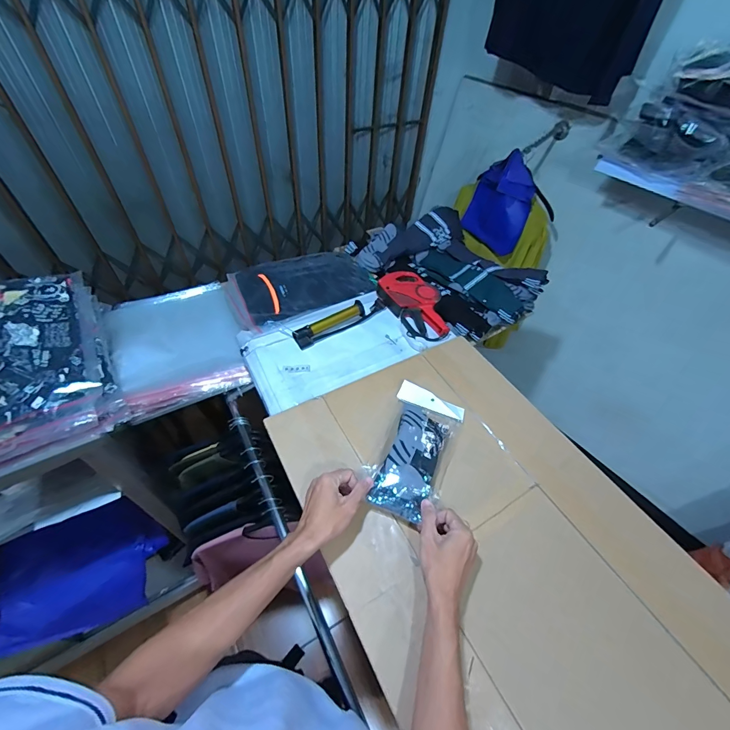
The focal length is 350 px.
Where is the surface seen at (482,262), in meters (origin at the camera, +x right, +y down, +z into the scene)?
(0.384, -0.336, 1.157)

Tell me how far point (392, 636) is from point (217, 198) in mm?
1855

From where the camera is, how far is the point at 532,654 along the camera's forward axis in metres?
0.502

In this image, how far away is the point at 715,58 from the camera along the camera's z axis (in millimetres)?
846

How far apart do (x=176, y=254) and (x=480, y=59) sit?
163.1 centimetres

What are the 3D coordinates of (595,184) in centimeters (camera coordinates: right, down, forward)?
(87.4, -68.5, 134.3)

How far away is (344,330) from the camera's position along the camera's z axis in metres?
0.873

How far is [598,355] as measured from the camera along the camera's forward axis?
5.169 feet

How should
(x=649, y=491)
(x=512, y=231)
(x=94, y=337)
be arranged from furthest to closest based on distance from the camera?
(x=649, y=491) → (x=512, y=231) → (x=94, y=337)

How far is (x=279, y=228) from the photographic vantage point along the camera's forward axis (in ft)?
6.297

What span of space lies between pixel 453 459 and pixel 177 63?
170.2 centimetres

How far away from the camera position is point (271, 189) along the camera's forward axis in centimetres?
175.7

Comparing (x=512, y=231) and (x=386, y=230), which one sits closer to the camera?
(x=386, y=230)

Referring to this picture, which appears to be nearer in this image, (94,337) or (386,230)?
(94,337)

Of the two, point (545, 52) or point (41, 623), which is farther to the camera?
point (545, 52)

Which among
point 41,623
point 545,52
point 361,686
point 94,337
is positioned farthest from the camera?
point 545,52

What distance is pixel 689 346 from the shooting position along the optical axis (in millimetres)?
1342

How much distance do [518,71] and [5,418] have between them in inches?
75.14

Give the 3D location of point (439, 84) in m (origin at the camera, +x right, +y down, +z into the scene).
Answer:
(0.360, -1.349, 1.703)

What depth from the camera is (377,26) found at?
1484 millimetres

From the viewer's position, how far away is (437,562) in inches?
19.12

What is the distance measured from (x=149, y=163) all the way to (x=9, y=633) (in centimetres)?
164.4

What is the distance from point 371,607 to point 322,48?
6.250ft
